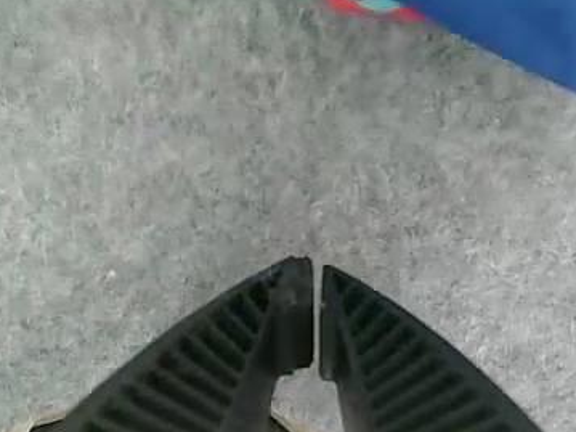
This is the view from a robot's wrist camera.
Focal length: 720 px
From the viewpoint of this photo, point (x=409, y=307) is 251mm away.
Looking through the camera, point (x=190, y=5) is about 225mm away.
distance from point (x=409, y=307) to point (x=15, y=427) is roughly 139mm
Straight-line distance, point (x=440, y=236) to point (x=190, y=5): 112mm.
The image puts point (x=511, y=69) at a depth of 230mm.
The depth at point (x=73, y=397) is 257mm.
